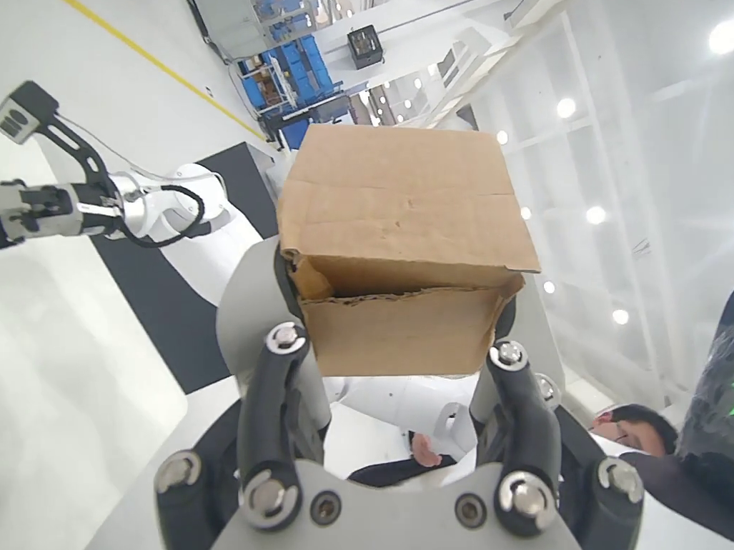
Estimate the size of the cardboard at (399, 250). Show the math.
True size ≈ 7.5 cm
Opposite edges: (281, 250), (534, 250)
Size in the image = 534 - 281 = 253 px
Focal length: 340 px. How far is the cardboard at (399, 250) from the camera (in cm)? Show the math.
Distance from the camera = focal length · true size / size in the image = 340 · 7.5 / 253 = 10.1 cm
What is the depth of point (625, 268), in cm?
627.5
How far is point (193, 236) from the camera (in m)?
0.429
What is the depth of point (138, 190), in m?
0.377
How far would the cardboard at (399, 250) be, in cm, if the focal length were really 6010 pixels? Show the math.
Distance from the camera = focal length · true size / size in the image = 6010 · 7.5 / 253 = 178.2 cm
